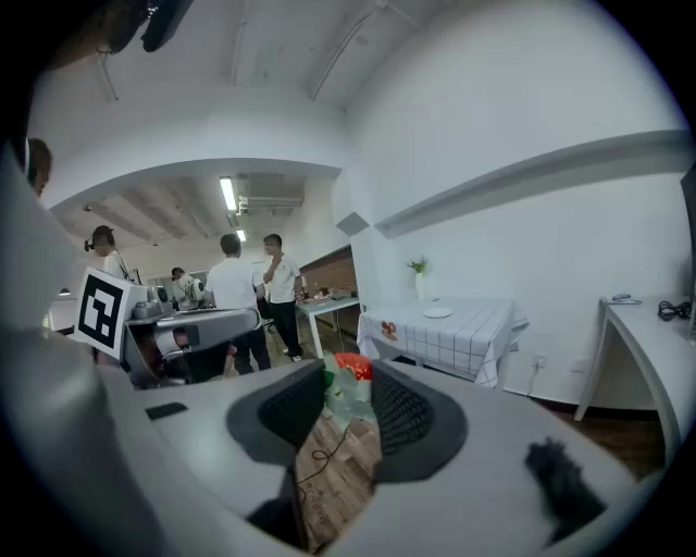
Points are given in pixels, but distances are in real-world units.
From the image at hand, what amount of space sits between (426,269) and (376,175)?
0.917m

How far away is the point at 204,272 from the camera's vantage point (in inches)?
173.28

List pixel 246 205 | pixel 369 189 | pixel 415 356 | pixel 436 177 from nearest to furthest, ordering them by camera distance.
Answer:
1. pixel 415 356
2. pixel 436 177
3. pixel 369 189
4. pixel 246 205

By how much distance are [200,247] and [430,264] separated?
648.8cm

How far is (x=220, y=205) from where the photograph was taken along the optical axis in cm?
315.0

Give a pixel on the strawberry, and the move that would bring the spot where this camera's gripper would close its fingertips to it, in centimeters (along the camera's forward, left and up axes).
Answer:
(356,368), offset (-0.3, -1.1, -0.7)

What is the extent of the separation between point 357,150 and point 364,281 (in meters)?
1.361

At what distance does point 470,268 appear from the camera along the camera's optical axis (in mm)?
941

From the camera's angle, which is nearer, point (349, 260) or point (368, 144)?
point (368, 144)

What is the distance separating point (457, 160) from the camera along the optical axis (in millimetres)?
728

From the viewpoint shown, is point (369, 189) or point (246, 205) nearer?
point (369, 189)

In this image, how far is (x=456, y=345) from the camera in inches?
20.76

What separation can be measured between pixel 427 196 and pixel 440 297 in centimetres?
73.0

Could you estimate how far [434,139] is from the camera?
0.798m

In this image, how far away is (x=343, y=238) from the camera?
2037 millimetres

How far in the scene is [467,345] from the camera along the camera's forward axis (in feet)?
1.604

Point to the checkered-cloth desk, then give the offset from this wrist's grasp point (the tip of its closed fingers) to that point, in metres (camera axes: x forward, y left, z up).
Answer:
[470, 333], offset (0.403, -0.450, -0.147)

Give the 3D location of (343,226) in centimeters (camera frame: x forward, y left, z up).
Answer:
(164.8, 7.1, 54.1)

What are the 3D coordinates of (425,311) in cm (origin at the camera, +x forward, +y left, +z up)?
(86.5, -42.5, -18.3)
